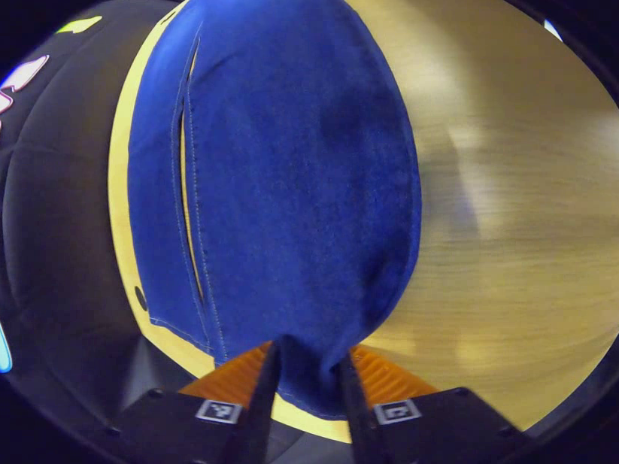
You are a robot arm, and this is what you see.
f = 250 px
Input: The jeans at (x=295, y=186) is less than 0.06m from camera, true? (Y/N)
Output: N
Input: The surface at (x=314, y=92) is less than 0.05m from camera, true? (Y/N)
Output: N
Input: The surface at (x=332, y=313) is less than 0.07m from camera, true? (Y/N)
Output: N
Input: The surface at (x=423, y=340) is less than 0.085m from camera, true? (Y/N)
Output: N
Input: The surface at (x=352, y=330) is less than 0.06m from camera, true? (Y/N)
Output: N
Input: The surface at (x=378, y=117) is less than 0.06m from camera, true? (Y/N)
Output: N
